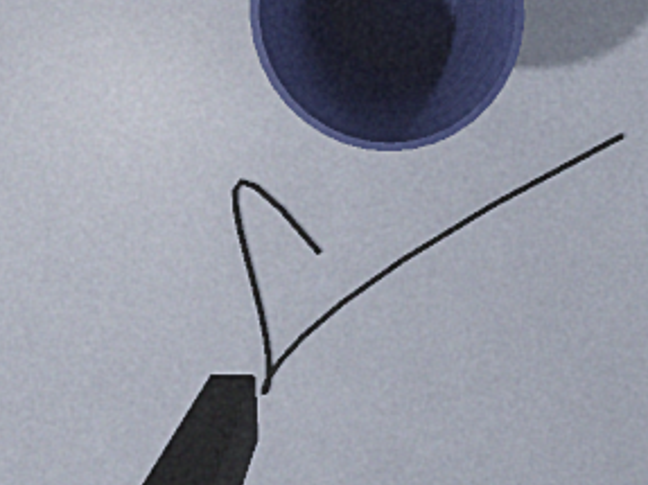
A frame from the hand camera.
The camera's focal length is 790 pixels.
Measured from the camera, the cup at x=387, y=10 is 0.353 m away.
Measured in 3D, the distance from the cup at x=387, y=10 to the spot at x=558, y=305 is 0.172 m.
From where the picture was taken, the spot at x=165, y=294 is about 0.415 m away.
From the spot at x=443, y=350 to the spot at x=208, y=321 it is 0.122 m.
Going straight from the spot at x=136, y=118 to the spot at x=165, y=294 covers 0.090 m.
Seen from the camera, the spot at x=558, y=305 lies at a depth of 0.396 m.
